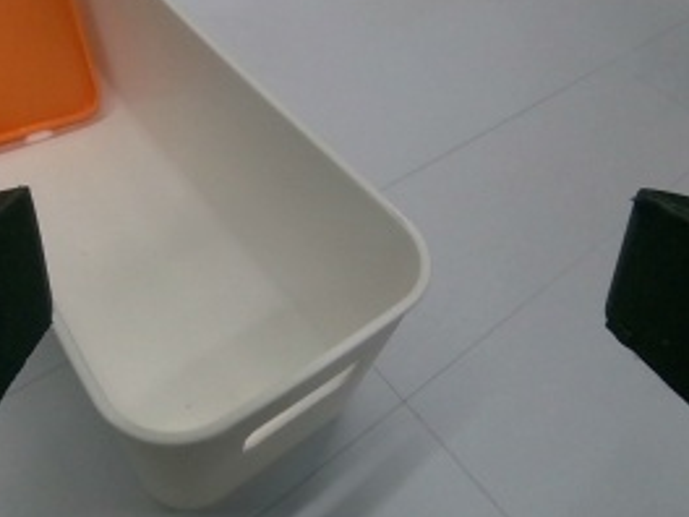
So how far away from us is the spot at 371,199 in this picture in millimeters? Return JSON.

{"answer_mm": 170}

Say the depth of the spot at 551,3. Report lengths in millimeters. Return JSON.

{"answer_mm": 457}

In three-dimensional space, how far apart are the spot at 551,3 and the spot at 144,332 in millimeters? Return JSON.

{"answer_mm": 407}

